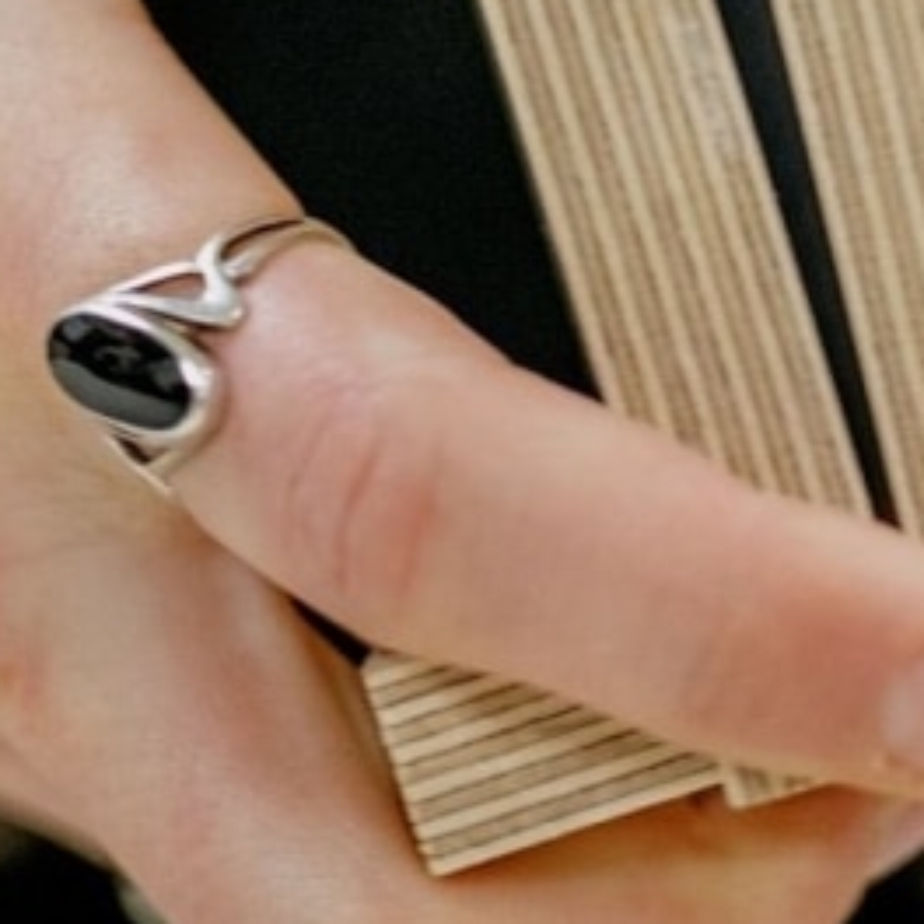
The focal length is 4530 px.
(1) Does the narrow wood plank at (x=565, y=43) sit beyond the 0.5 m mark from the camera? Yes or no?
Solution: no
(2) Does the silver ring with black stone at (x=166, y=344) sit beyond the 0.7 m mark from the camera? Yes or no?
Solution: no
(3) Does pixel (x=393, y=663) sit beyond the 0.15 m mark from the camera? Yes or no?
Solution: yes
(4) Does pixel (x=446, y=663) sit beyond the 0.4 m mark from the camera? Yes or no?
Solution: no
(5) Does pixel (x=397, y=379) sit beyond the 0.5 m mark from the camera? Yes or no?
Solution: no
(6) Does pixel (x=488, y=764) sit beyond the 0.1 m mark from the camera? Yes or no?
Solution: yes
